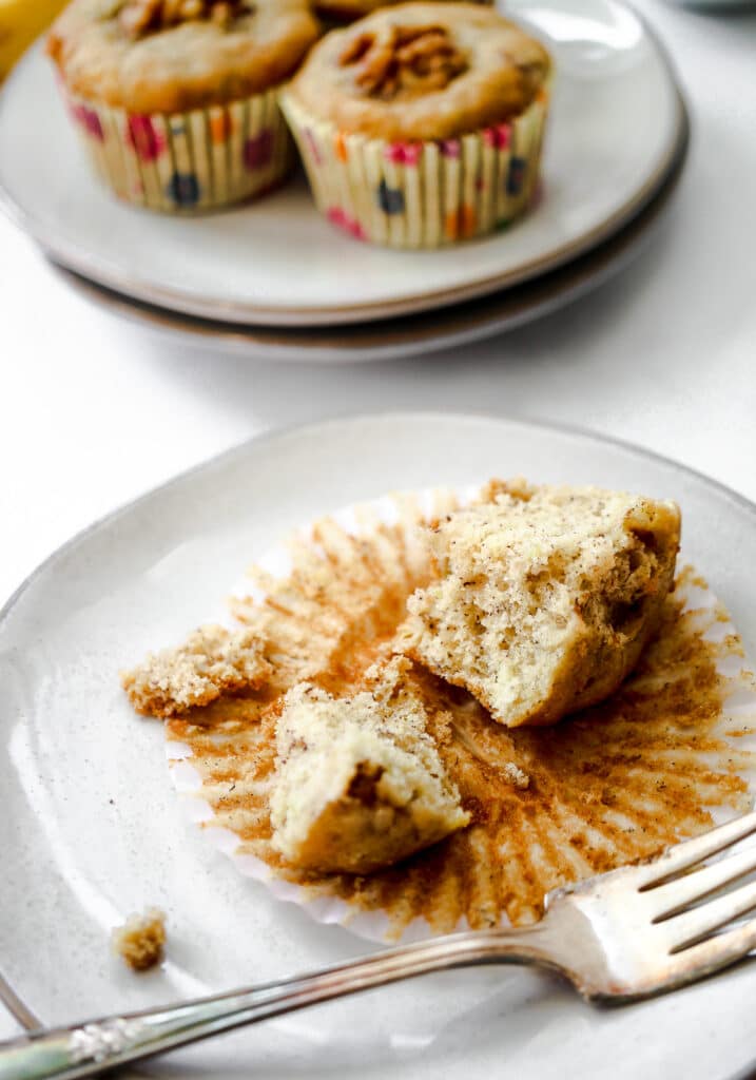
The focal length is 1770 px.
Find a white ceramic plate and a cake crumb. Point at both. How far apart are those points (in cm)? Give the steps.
White ceramic plate: pixel (414, 325), depth ≈ 41.8 cm
Cake crumb: pixel (196, 672), depth ≈ 34.0 cm
Difference across the image ≈ 8.7 cm
Depth difference = 41.8 − 34.0 = 7.8 cm
Straight-line distance = √(difference across the image² + depth difference²) = √(8.7² + 7.8²) = 11.7 cm
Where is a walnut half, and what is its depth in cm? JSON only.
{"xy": [403, 60], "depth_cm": 44.7}
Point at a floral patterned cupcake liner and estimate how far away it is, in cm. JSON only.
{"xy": [421, 177], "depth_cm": 44.2}
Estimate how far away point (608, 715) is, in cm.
33.7
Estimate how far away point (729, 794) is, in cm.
31.9
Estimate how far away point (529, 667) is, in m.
0.328
